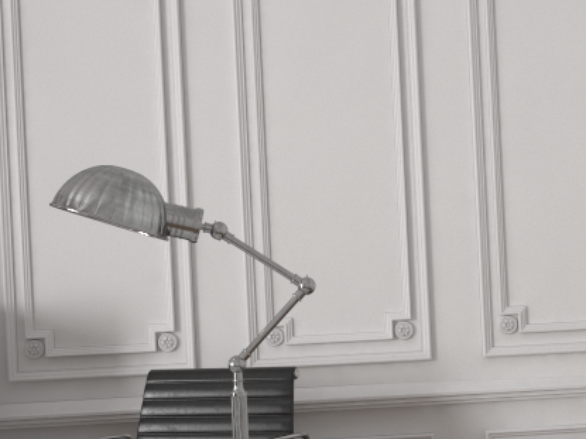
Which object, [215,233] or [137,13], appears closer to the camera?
[215,233]

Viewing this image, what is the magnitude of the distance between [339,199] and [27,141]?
3.30ft

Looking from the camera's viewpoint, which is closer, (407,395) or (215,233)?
(215,233)

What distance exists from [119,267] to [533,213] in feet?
4.40

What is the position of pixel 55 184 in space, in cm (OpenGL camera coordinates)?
(-75, 11, -411)

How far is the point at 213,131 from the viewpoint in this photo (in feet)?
13.4

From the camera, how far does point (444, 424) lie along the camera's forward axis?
401cm

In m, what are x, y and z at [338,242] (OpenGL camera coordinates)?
(0.15, -0.07, -4.05)

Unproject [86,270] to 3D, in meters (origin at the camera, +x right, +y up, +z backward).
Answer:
(-0.65, -0.16, -4.09)

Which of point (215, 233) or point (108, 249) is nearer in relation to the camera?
point (215, 233)

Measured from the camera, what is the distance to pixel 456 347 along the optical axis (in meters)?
4.02

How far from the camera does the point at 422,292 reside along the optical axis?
4.02 m

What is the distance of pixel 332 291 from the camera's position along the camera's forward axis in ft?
13.3

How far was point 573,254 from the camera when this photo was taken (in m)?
4.00

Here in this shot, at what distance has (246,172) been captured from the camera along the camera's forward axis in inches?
160

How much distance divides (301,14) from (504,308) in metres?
1.16

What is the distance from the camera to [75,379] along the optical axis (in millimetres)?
4076

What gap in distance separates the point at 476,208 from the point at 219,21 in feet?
3.35

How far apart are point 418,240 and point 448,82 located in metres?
0.52

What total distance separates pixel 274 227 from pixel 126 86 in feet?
2.14

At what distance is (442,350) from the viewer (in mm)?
4019
